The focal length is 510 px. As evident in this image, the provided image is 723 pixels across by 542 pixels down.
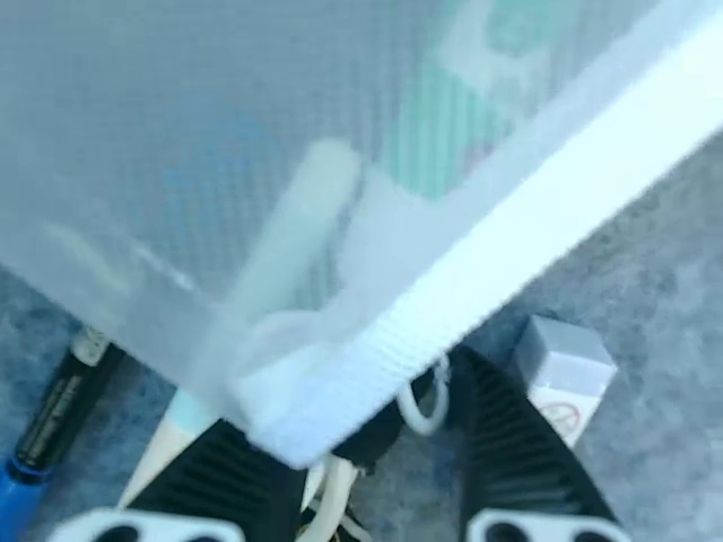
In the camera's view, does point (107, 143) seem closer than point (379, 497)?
Yes

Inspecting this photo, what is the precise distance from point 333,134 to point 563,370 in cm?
6.5

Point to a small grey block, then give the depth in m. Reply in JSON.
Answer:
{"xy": [562, 373], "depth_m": 0.104}

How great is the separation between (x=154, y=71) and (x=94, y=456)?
0.097 m

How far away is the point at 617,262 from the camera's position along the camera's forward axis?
0.110m

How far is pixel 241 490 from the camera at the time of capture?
0.277 ft

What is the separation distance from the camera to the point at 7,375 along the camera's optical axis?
11.5 cm

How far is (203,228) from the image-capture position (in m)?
0.101

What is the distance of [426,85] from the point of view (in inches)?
3.59

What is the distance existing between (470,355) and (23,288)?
0.312 feet

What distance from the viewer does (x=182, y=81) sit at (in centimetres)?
8.9

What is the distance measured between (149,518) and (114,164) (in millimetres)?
61

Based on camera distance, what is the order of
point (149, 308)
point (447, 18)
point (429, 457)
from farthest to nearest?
point (429, 457), point (149, 308), point (447, 18)

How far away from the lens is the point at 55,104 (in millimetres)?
89

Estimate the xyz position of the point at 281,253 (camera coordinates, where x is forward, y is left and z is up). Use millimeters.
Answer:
(104, 19, 4)

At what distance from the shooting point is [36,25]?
8.4cm

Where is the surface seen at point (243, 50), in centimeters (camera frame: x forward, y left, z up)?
(8.7, 2.2, 3.8)

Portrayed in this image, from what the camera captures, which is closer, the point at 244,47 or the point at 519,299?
the point at 244,47
